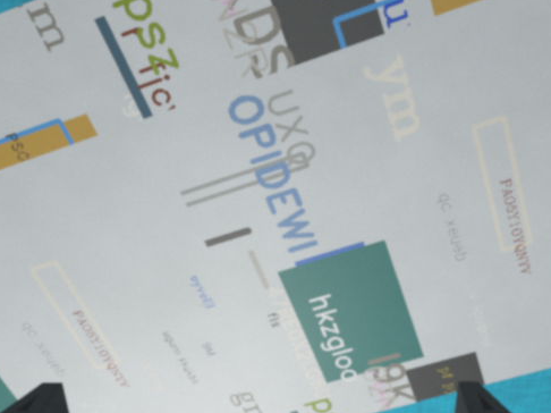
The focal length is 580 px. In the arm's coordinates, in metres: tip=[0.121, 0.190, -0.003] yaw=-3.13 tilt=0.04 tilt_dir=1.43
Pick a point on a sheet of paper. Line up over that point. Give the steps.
Sheet of paper: pixel (287, 197)
Going straight down, the gripper lands at: (284, 239)
Offset right in the image: about 0.001 m
Offset up in the image: about 0.018 m
Image right, in the arm's axes = (cos(yaw), sin(yaw)) = (cos(-3.13), sin(-3.13)) = (-1.000, -0.012)
Image up, in the arm's axes = (-sin(yaw), cos(yaw)) = (0.012, -1.000)
Move = offset right * image right + offset up * image up = 0.001 * (-1.000, -0.012) + 0.018 * (0.012, -1.000) = (-0.001, -0.018) m
Target = tip + move = (0.121, 0.190) + (-0.001, -0.018) = (0.120, 0.172) m
Distance to move = sqrt((-0.001)^2 + (-0.018)^2) = 0.018 m
Lined up before the move (within 0.02 m)? 0.018 < 0.02, so yes
